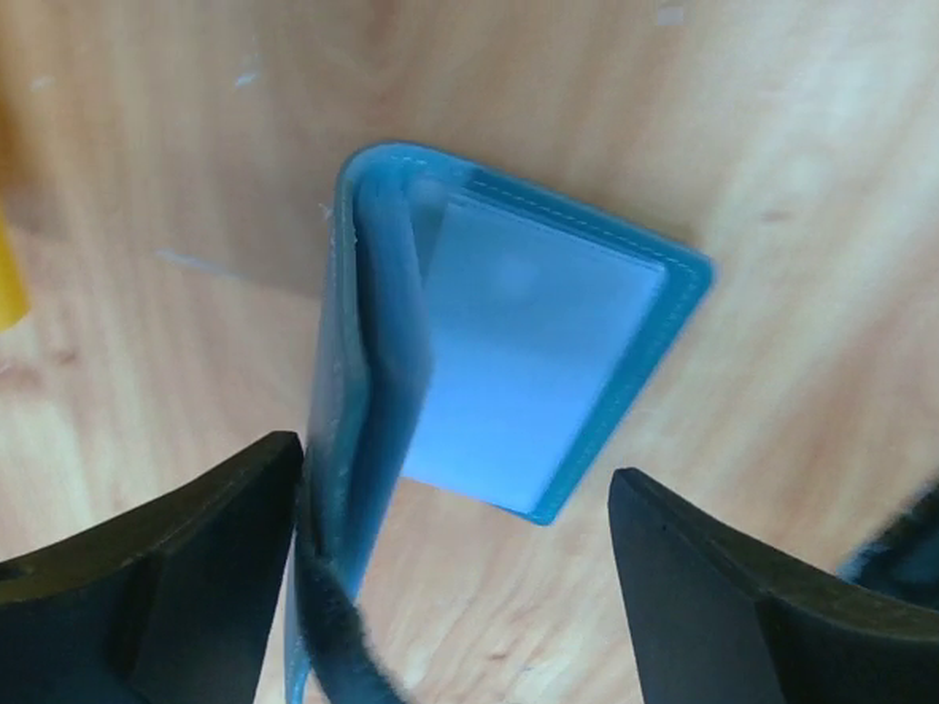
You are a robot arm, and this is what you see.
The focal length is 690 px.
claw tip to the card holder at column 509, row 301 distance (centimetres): 5
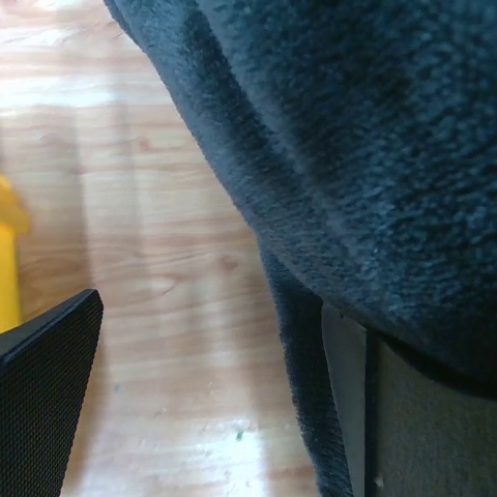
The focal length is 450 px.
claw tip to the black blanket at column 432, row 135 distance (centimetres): 10
